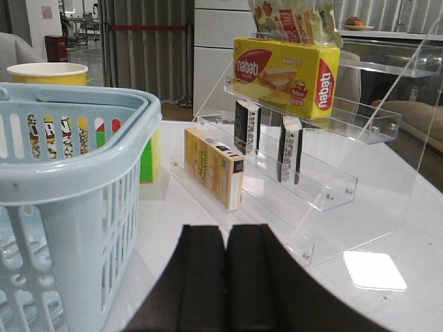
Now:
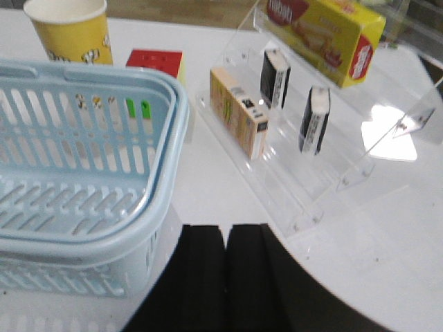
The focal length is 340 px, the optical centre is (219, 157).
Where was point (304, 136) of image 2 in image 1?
[281, 161]
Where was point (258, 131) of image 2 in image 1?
[234, 172]
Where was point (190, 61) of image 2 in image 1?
[166, 141]
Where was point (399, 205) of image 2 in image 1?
[394, 244]
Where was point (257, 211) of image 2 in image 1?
hidden
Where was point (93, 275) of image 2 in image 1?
[31, 278]
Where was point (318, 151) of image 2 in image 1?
[297, 179]
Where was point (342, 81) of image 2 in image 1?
[311, 111]
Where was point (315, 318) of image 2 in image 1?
on the gripper
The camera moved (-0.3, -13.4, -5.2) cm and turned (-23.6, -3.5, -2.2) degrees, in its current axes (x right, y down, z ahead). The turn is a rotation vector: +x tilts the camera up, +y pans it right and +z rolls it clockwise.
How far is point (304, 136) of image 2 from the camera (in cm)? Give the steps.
Same point in image 1: (281, 161)
Lens distortion: small
Corrected for the turn = (281, 161) rotated by (23.6, 3.5, 2.2) degrees = (312, 15)
Disparity in y = 15 - 136 = -121 px
Pixels from centre = 15 - 157 = -142 px
Depth = (focal length · move down - pixels from centre · move ahead) / disparity = (340 · (-13.4) - (-142) · (-5.2)) / (-121) = (-4556 - 738.4) / (-121) = -5294.4 / (-121) = 43.8 cm
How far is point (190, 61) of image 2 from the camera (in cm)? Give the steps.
Same point in image 1: (166, 141)
Lens distortion: small
Corrected for the turn = (166, 141) rotated by (23.6, 3.5, 2.2) degrees = (186, -12)
Disparity in y = -12 - 61 = -73 px
Pixels from centre = -12 - 157 = -169 px
Depth = (focal length · move down - pixels from centre · move ahead) / disparity = (340 · (-13.4) - (-169) · (-5.2)) / (-73) = (-4556 - 878.8) / (-73) = -5434.8 / (-73) = 74.4 cm
